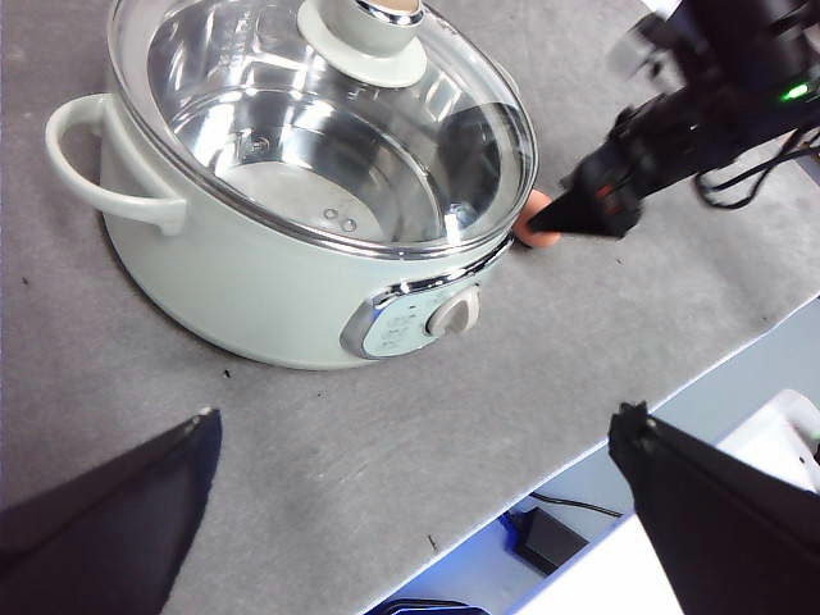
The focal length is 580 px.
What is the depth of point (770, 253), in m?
0.702
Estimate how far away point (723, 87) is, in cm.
35.0
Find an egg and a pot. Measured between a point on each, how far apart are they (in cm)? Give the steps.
Egg: pixel (540, 238), depth ≈ 51.5 cm
Pot: pixel (258, 269), depth ≈ 27.5 cm
Gap in the image plane ≈ 18.8 cm
Depth gap = 51.5 - 27.5 = 24.0 cm
Straight-line distance = √(gap in the image plane² + depth gap²) = √(18.8² + 24.0²) = 30.5 cm
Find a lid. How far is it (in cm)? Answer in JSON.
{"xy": [322, 122], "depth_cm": 43.0}
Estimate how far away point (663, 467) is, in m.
0.111
